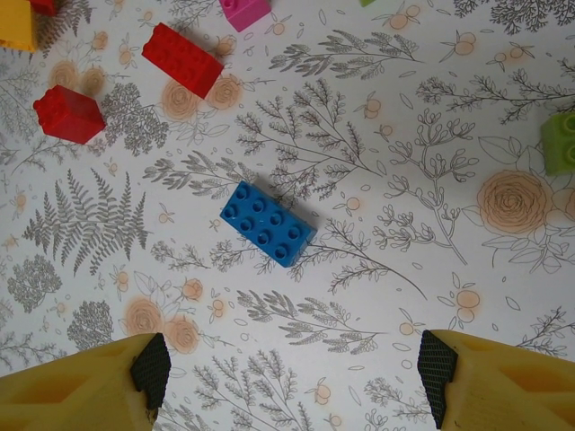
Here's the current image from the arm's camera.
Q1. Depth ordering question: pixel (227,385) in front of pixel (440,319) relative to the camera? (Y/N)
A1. N

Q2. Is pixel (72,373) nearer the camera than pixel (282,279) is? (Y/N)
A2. Y

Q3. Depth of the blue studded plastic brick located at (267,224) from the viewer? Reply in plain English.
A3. The camera sees the blue studded plastic brick located at (267,224) at a depth of 24.5 cm.

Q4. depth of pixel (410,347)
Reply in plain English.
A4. Pixel (410,347) appears at a camera distance of 22.7 cm.

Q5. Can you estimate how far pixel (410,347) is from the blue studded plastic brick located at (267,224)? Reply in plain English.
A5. The distance separating the blue studded plastic brick located at (267,224) and pixel (410,347) is roughly 12.4 cm.

